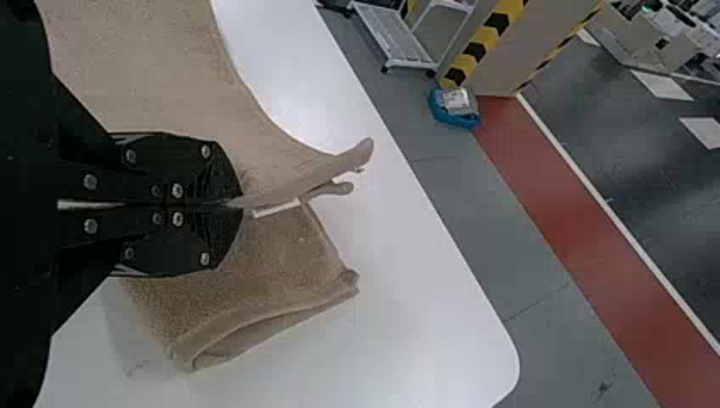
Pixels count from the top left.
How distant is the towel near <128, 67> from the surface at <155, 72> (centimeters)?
2.2 cm

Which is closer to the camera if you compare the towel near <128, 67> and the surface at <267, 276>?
the surface at <267, 276>

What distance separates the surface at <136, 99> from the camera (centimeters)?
32.8 cm

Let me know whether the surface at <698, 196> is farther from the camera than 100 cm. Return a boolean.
true

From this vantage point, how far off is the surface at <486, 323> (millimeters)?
381 mm

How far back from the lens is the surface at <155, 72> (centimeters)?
35.6 cm

